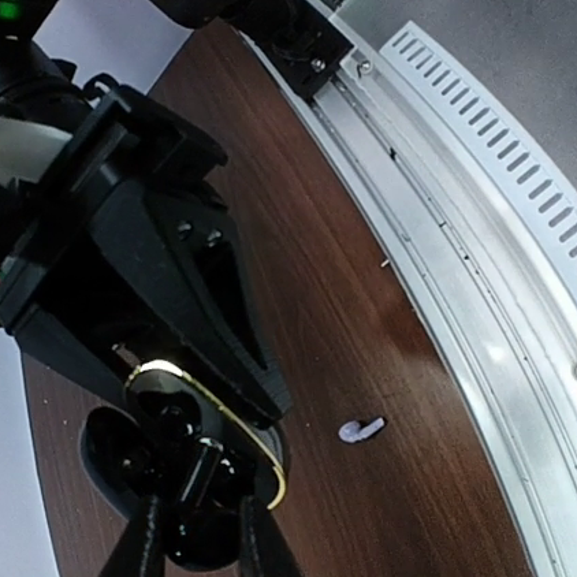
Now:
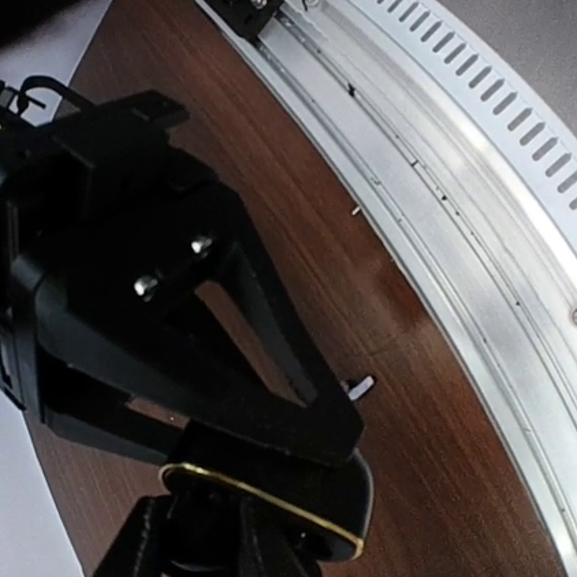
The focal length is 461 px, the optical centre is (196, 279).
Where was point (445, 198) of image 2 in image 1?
[467, 258]
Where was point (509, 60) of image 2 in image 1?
[535, 136]
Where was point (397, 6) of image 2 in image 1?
[441, 80]
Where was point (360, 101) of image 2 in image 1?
[399, 165]
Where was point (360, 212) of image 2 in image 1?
[388, 265]
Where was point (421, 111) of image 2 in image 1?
[453, 177]
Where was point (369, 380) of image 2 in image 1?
[380, 422]
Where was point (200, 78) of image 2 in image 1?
[255, 129]
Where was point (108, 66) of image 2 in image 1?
[169, 108]
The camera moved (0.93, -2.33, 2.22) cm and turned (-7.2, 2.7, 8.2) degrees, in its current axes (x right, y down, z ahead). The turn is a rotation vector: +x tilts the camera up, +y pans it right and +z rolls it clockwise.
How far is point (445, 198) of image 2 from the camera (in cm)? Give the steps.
Match in image 1: (467, 258)
Lens distortion: too large to triangulate
Depth by eye ≈ 24.0 cm
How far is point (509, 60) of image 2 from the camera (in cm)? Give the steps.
Match in image 1: (535, 136)
Lens distortion: too large to triangulate
Depth by eye ≈ 19.8 cm
